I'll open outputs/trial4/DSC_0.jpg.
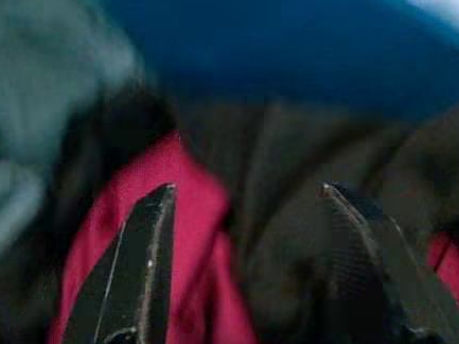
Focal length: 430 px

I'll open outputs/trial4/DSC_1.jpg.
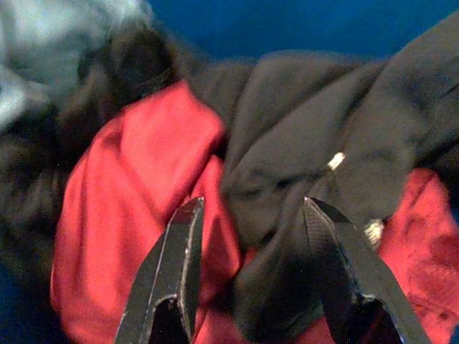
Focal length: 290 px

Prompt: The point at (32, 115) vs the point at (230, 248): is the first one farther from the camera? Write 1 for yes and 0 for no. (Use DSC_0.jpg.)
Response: 0

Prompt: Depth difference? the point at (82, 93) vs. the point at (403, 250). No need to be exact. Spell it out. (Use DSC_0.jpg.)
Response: Ten centimetres.

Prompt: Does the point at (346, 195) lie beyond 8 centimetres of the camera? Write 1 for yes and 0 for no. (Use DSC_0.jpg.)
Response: 1

